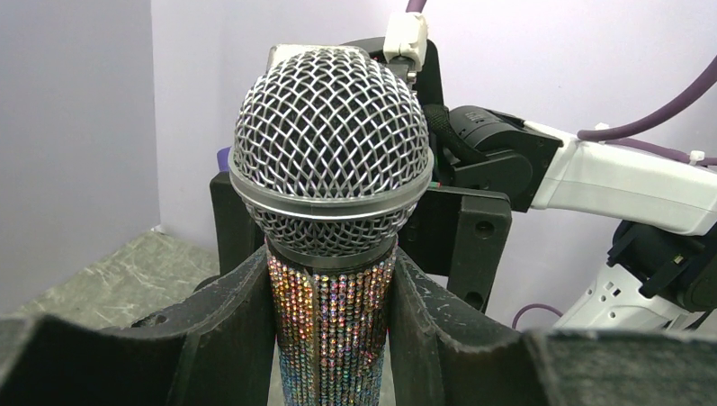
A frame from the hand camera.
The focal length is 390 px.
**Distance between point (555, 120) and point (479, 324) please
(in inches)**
Straight line: 24.3 inches.

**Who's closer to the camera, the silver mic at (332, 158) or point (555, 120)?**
I'd say the silver mic at (332, 158).

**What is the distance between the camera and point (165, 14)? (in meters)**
About 0.703 meters from the camera.

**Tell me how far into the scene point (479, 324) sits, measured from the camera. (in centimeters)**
Around 7.6 centimeters.

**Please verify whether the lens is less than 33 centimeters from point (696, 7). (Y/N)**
N

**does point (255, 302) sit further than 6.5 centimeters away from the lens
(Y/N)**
Y

